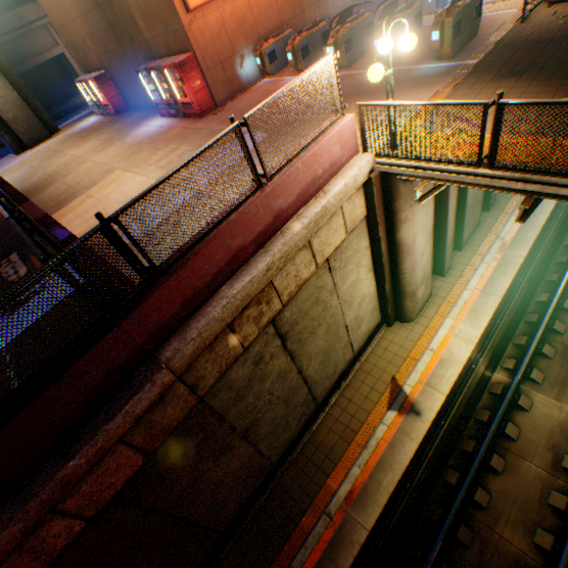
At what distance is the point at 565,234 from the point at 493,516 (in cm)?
1079

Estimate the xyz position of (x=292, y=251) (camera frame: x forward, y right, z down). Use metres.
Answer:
(6.27, 0.15, -0.62)

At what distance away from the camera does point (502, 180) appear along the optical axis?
5.91m

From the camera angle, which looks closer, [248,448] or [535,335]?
[248,448]

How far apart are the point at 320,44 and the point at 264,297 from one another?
1160 centimetres

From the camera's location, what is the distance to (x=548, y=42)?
829 cm

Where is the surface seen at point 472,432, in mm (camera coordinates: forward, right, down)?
(9882, 5441, 4303)

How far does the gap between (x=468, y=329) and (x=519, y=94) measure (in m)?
6.55

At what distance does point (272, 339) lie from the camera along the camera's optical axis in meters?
7.16

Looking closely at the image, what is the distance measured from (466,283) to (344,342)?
519cm

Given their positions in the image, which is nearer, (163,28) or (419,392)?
(419,392)

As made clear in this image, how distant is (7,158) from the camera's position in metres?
19.7

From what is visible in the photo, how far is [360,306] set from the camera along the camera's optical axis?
9840mm

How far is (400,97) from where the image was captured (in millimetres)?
8715

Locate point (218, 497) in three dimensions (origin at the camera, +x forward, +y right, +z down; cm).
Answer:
(774, -156, 498)

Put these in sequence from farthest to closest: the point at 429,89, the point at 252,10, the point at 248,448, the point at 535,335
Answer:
the point at 252,10 → the point at 535,335 → the point at 429,89 → the point at 248,448

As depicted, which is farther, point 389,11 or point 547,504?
point 389,11

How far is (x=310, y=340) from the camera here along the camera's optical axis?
8348 mm

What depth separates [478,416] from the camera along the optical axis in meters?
10.0

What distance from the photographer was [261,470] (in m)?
8.83

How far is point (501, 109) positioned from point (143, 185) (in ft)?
30.4

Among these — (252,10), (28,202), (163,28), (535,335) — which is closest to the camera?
(28,202)

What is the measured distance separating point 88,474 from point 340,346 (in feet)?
22.4
